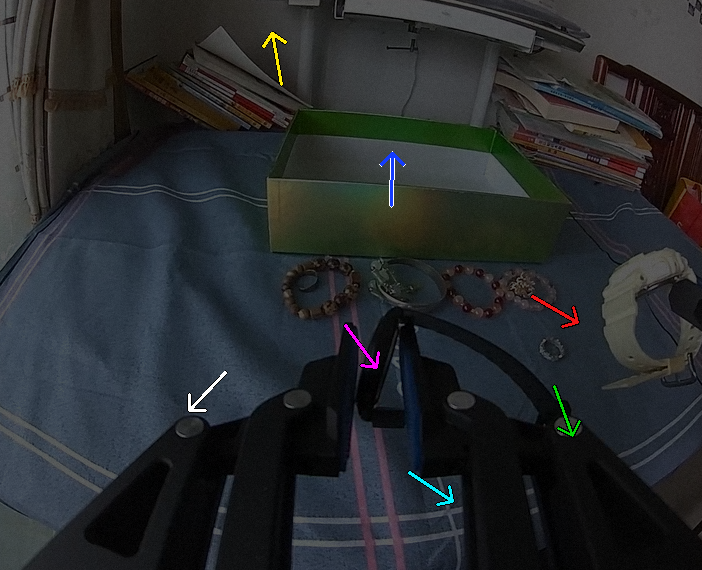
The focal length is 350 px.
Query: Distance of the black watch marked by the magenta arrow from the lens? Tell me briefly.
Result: Approximately 10 centimeters.
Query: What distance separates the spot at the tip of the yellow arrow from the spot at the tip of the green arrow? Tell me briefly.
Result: Looks like 72 centimeters.
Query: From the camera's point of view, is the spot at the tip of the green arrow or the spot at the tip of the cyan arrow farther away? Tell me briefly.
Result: The spot at the tip of the cyan arrow sits farther back.
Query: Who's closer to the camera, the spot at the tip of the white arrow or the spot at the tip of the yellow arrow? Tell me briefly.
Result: The spot at the tip of the white arrow, it seems.
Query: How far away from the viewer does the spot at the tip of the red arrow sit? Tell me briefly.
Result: 27 centimeters.
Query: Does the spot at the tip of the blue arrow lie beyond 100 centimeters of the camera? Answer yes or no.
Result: no
